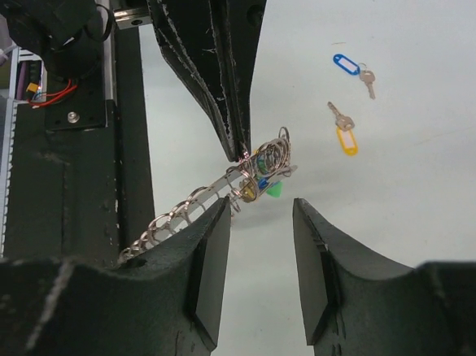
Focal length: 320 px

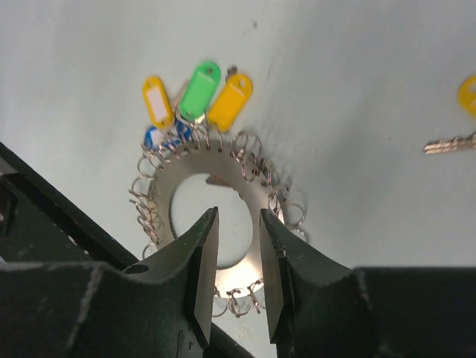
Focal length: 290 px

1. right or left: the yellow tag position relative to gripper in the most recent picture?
Right
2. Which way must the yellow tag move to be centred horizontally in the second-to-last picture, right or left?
Left
